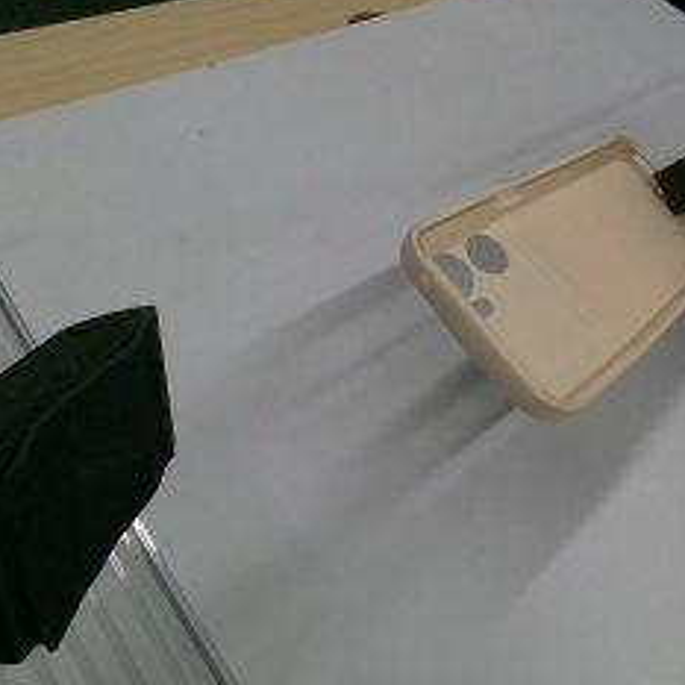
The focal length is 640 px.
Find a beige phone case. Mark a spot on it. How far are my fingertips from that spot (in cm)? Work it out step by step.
Where the fingertips would meet: pixel (482, 343), depth ≈ 11.2 cm
Beige phone case: pixel (557, 269), depth ≈ 24.4 cm
Ahead = object depth - fingertip depth = 24.4 - 11.2 = 13.2 cm
Right of the fingertips ≈ 4.0 cm
Down from the fingertips ≈ -2.6 cm
Straight-line distance = √(ahead² + right² + down²) = √(13.2² + 4.0² + (-2.6)²) = 14.0 cm
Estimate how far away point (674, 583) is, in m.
0.249
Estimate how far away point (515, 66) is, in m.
0.436
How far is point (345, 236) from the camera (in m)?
0.314
